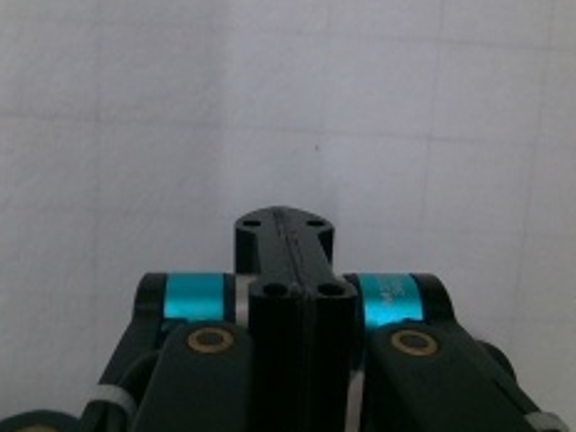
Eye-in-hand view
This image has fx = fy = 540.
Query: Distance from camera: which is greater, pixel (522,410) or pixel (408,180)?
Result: pixel (408,180)
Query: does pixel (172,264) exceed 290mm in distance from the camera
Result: nope
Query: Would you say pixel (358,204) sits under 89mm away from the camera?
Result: nope
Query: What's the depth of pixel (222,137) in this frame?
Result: 116mm
